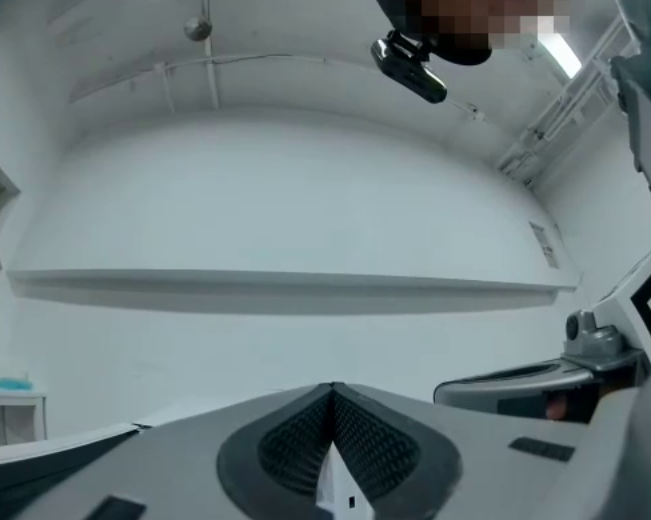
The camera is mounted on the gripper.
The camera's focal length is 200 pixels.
distance from the surface at 370,279 to the surface at 219,331? Tell me briefly.
Straight line: 67.3 cm.
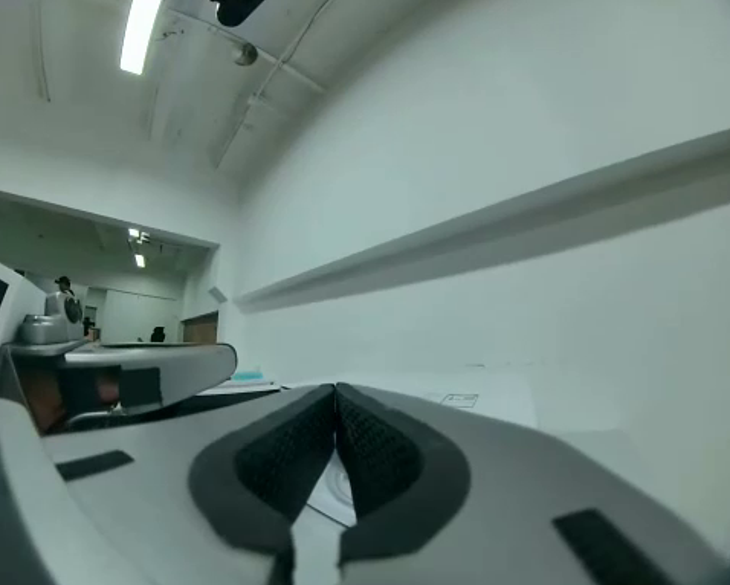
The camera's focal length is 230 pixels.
distance from the surface at 240,316 to the surface at 490,182? Tell me briefly.
Straight line: 218.9 cm.
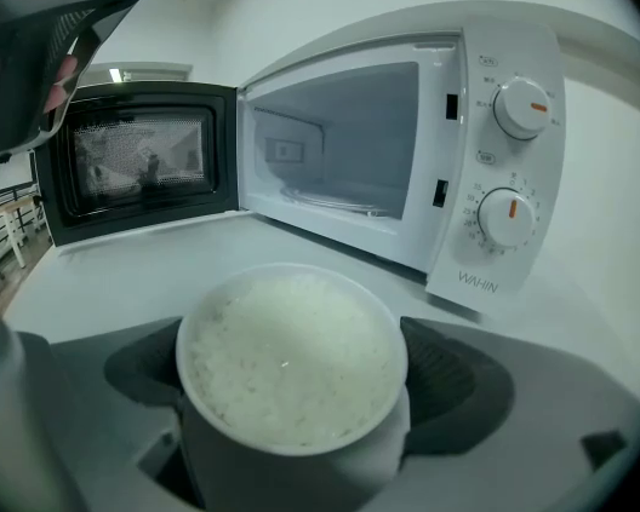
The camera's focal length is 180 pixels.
distance from the surface at 361,81 to the surface at 176,118? Tell me briefly.
Straight line: 27.0 cm.
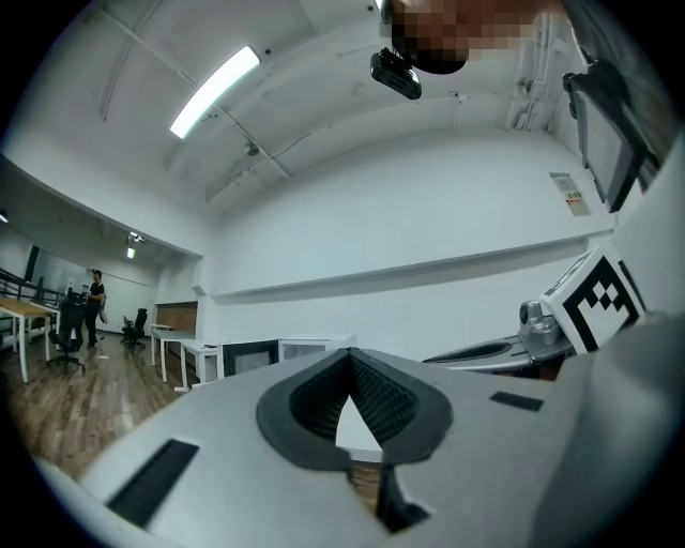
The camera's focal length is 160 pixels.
distance from the surface at 274,207 to the surface at 436,344? Tell me briefly.
Straight line: 215.7 cm.
